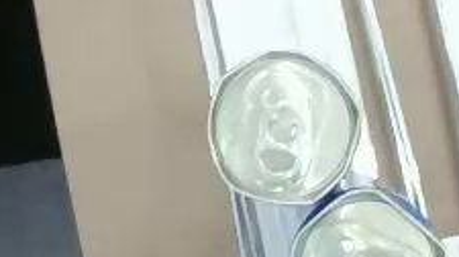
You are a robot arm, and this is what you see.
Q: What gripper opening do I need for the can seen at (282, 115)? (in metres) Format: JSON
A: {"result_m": 0.050}
